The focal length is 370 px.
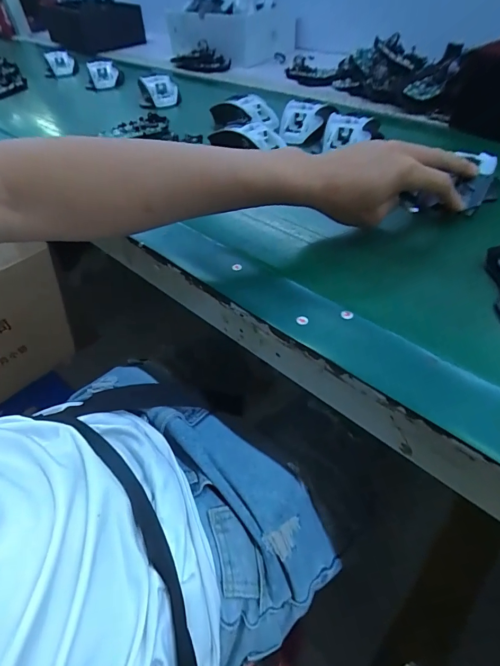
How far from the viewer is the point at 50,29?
46.07 inches

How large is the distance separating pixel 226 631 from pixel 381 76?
73.8 centimetres

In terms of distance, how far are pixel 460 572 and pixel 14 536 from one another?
87.3cm

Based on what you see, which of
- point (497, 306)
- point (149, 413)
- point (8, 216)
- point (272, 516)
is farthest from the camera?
point (149, 413)

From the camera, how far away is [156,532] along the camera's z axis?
285mm

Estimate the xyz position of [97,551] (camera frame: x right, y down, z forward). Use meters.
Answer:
(-0.098, 0.141, 0.241)

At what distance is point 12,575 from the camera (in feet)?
0.67

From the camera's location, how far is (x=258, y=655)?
12.73 inches

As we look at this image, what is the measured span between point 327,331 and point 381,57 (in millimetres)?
599

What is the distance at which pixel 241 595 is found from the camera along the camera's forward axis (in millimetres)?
294

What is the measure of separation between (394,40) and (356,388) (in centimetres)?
69.5

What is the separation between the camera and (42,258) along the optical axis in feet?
1.81

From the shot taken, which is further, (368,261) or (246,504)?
(368,261)

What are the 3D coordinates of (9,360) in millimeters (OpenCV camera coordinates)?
(-375, 43, 583)

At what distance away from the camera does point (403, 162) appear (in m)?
0.30

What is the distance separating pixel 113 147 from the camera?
0.28 m

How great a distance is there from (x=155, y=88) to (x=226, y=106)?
0.700 ft

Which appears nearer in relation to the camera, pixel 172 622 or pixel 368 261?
pixel 172 622

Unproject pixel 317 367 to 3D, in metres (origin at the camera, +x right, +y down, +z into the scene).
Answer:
(0.049, 0.026, 0.275)

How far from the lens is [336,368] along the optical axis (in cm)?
25.9

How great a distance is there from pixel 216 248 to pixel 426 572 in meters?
0.82

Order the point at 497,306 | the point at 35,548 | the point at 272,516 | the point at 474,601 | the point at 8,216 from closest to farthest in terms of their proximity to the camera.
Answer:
the point at 35,548, the point at 8,216, the point at 497,306, the point at 272,516, the point at 474,601

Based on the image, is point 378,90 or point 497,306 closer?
point 497,306
